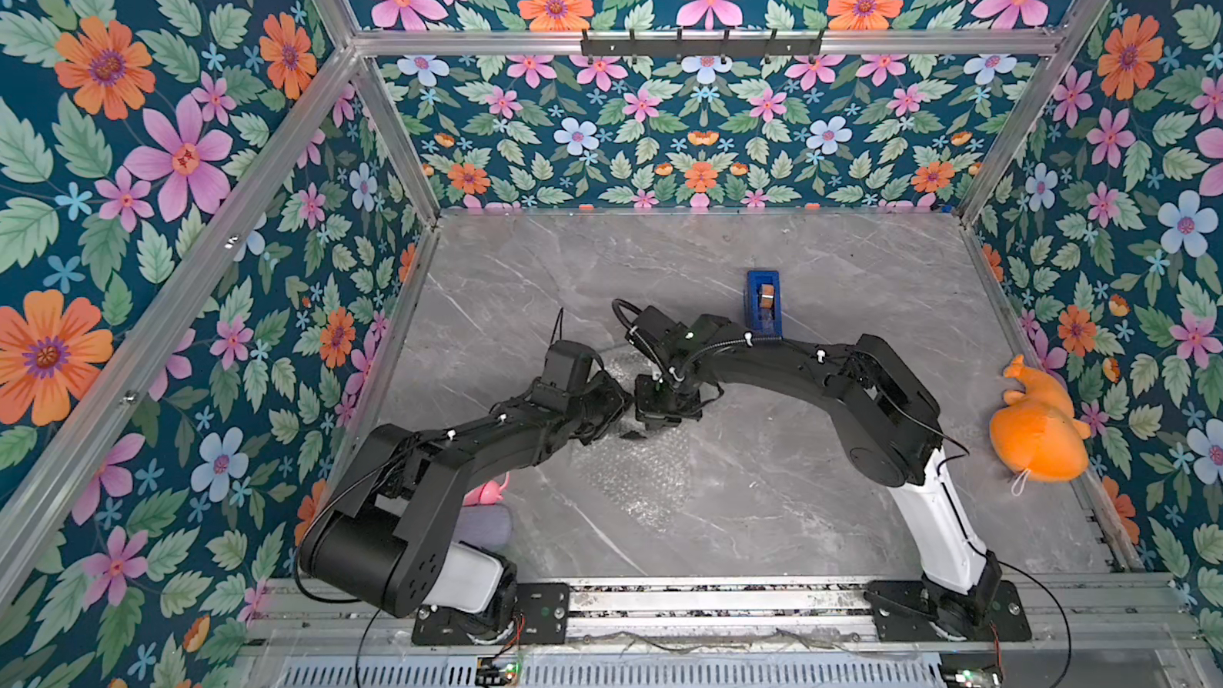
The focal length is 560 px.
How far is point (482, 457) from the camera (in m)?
0.54
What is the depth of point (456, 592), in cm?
57.2
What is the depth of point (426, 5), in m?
0.91
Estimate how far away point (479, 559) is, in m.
0.61
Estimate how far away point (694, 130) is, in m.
1.12
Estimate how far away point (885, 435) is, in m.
0.54
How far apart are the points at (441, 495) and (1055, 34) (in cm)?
110.6
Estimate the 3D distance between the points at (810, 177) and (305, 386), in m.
0.99
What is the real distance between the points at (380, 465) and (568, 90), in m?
0.75
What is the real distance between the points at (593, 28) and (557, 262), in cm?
45.5
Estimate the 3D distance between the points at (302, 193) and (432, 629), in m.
0.65
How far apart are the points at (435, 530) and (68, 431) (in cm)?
37.0
